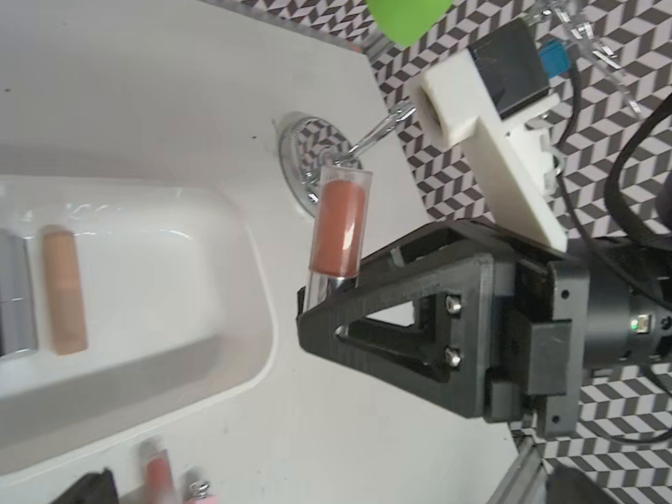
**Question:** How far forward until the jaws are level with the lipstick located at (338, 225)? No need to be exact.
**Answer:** Around 10cm

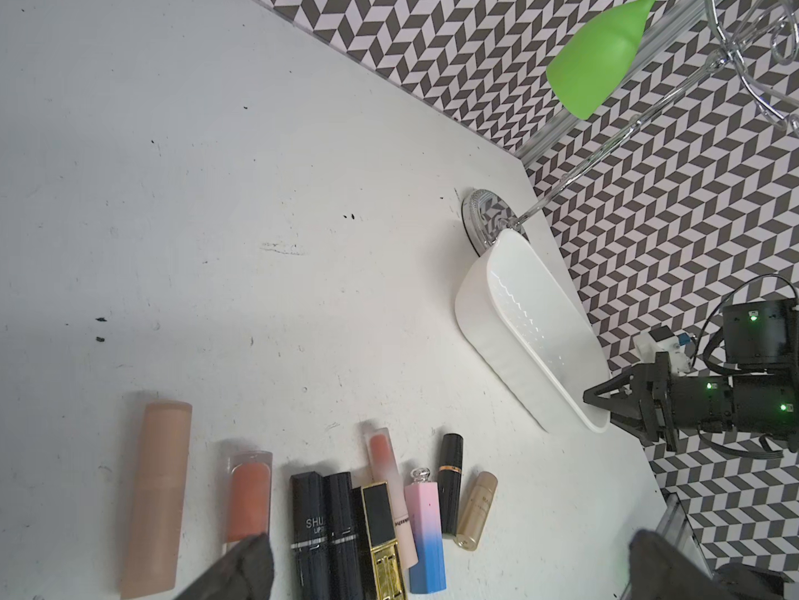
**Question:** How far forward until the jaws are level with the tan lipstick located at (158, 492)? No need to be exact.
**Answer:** Around 7cm

